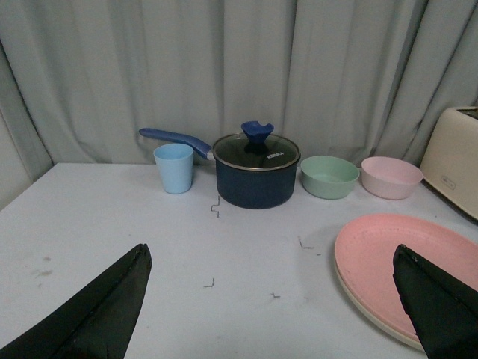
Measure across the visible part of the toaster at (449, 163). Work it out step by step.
Actual size ~ 18.2 cm
Opposite edges: (449, 108), (449, 200)
Size in the image = 200 - 108 = 92 px
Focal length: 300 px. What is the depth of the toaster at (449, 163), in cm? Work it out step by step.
Depth = focal length * actual size / size in the image = 300 * 18.2 / 92 = 59.3 cm
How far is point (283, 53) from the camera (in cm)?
54.8
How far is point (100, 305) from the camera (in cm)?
7.1
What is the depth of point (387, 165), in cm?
66.1
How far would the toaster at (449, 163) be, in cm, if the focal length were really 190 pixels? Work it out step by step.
Depth = focal length * actual size / size in the image = 190 * 18.2 / 92 = 37.6 cm
